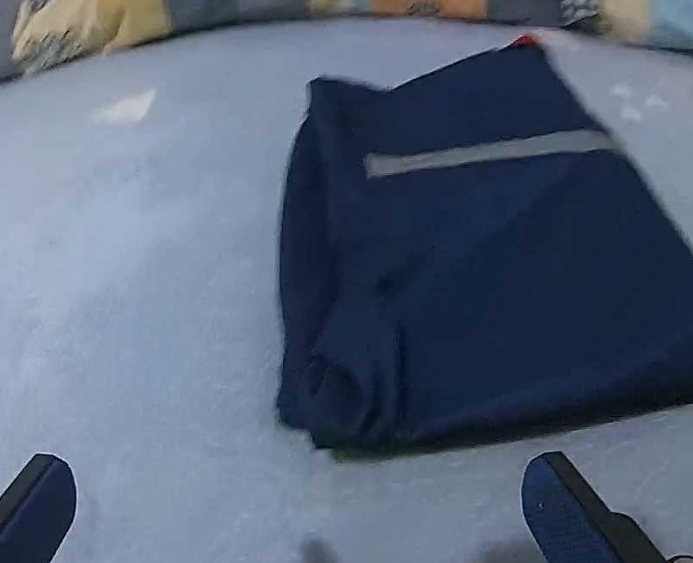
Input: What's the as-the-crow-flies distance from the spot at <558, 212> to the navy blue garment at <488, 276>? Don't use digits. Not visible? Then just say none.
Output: Sixty-six millimetres
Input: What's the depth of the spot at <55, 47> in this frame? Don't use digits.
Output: Six hundred eighty-two millimetres
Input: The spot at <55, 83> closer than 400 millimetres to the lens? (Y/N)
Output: N
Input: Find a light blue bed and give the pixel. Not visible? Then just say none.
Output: <67, 302>
